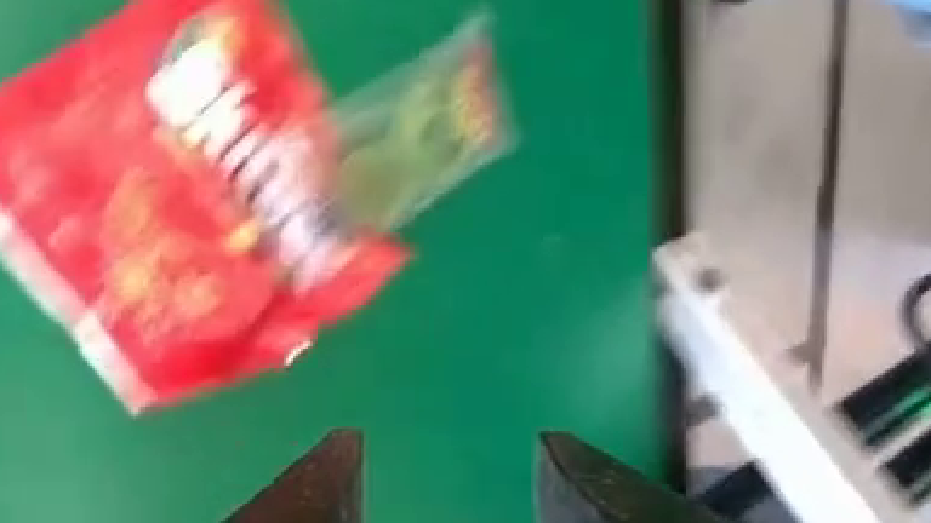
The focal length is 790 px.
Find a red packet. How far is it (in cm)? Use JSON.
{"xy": [129, 170], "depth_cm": 15.5}
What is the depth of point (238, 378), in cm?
18.6
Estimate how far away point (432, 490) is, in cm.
23.0
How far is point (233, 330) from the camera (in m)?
0.172
